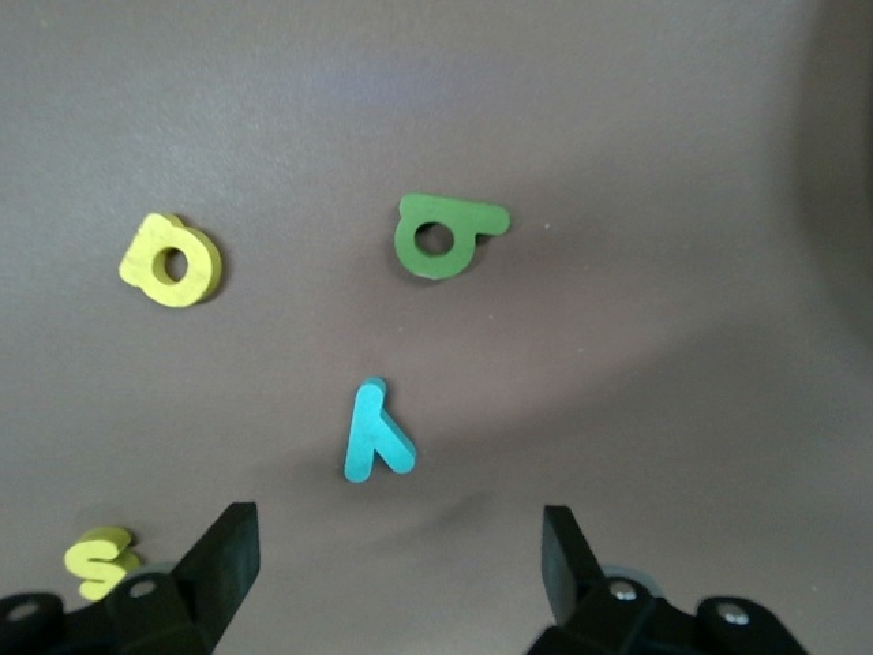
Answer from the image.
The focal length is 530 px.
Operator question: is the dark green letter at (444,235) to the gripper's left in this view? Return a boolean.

false

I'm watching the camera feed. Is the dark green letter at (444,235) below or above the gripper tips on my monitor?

above

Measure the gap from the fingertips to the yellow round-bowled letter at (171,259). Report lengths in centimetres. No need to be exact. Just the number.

11

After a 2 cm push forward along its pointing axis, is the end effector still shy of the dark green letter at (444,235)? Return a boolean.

false

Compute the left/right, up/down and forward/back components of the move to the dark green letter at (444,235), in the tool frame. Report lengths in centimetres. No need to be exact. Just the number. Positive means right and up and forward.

(1, 9, 1)

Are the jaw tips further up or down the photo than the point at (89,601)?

up

